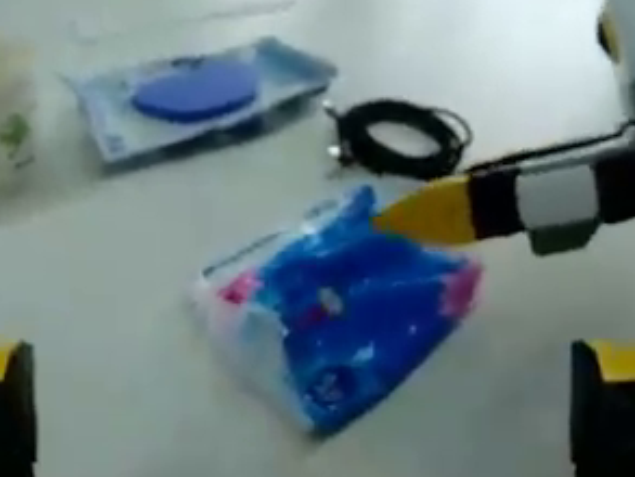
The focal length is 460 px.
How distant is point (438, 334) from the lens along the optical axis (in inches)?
9.15

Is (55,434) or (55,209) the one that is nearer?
(55,434)

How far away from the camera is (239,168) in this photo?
12.14 inches

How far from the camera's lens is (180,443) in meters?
0.179

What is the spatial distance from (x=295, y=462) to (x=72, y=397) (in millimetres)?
102

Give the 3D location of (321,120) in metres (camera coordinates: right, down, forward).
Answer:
(0.004, -0.095, 0.364)

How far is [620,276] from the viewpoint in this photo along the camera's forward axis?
28.6 centimetres

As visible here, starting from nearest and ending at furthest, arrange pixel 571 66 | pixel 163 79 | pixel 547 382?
pixel 547 382 → pixel 163 79 → pixel 571 66

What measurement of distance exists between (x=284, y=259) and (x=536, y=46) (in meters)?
0.601

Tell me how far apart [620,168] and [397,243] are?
0.121 metres

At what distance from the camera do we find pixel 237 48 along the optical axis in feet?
1.336

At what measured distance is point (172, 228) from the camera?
0.261 metres

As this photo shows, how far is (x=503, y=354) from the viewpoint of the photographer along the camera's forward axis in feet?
0.768

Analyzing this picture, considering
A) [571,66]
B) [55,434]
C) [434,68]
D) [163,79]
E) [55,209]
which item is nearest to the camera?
[55,434]

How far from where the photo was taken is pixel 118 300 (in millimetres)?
222

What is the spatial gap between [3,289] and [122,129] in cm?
15.1

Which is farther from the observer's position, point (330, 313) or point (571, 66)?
point (571, 66)

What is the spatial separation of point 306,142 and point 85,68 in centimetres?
22.5

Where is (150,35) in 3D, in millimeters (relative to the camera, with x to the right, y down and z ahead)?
(-180, -211, 434)

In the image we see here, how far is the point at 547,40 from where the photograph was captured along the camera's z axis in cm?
64.5

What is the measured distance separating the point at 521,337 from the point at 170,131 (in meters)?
0.270

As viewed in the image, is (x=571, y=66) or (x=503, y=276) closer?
(x=503, y=276)

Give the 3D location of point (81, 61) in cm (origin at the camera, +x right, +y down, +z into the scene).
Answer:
(-22.8, -16.1, 37.6)
